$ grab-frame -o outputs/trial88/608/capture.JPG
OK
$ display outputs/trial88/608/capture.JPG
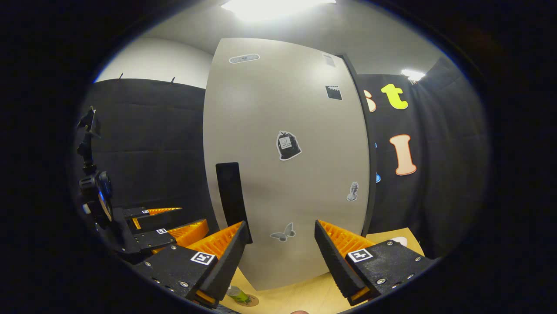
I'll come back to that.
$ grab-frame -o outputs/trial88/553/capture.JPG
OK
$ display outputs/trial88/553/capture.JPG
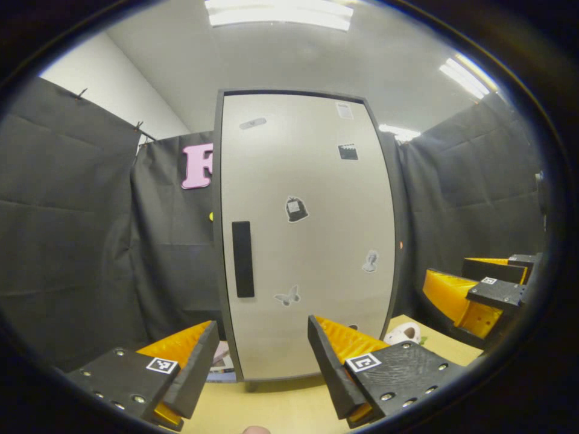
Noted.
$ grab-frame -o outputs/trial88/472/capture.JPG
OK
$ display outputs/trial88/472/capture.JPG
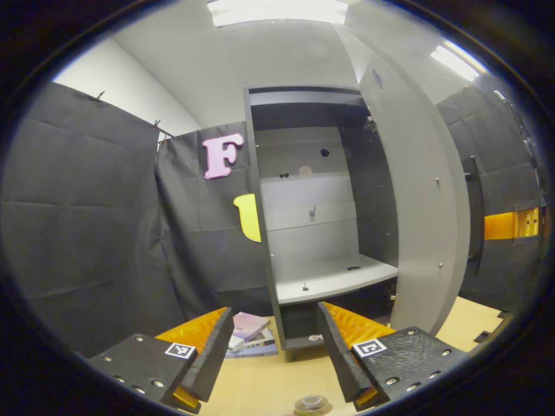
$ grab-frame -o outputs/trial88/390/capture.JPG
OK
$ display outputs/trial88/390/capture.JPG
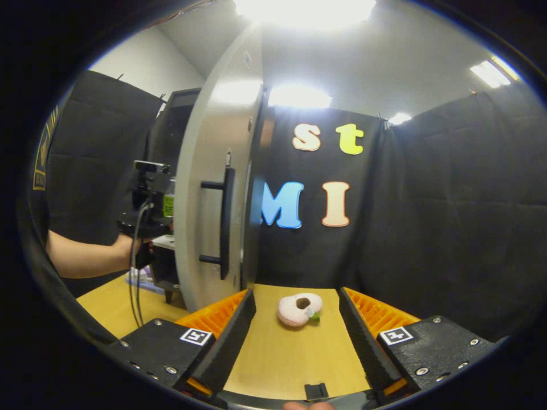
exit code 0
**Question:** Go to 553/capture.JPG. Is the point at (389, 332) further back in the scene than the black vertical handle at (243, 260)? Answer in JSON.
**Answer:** {"answer": true}

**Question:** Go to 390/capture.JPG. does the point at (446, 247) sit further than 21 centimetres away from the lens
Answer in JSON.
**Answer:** {"answer": true}

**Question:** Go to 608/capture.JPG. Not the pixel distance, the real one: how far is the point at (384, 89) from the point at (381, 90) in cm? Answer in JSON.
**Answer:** {"answer_cm": 3.3}

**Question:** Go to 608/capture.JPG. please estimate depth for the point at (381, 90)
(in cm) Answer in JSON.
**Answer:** {"answer_cm": 78.4}

